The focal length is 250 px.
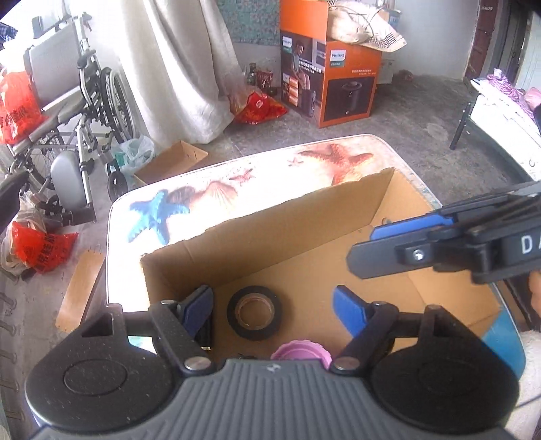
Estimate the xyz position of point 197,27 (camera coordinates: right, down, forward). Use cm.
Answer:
(-31.6, -85.7, 76.9)

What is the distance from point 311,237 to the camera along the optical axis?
12.66 inches

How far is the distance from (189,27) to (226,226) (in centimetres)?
100.9

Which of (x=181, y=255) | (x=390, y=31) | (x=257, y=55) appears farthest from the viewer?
(x=257, y=55)

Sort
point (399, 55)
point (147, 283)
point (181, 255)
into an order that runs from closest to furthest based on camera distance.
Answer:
point (147, 283) → point (181, 255) → point (399, 55)

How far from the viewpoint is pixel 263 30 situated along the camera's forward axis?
1349 mm

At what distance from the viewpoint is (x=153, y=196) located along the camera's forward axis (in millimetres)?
412

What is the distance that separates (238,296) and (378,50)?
1.39 metres

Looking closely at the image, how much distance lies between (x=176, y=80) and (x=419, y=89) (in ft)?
7.11

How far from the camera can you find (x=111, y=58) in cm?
92.5

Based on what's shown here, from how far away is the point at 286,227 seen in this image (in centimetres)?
28.5

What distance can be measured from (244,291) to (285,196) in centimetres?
17.9

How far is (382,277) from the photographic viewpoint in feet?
1.03

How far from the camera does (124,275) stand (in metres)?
0.32

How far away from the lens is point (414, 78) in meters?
2.02

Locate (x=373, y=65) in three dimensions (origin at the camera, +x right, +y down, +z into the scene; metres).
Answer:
(0.568, -0.928, 1.111)

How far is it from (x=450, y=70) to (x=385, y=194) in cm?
345.9

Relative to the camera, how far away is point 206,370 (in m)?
0.06

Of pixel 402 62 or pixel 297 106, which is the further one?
pixel 402 62

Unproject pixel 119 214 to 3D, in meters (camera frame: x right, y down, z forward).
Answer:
(-0.271, -0.029, 0.387)

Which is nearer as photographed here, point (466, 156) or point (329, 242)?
point (329, 242)

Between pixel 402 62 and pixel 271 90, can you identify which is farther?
pixel 402 62

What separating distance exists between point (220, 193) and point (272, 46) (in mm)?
1653
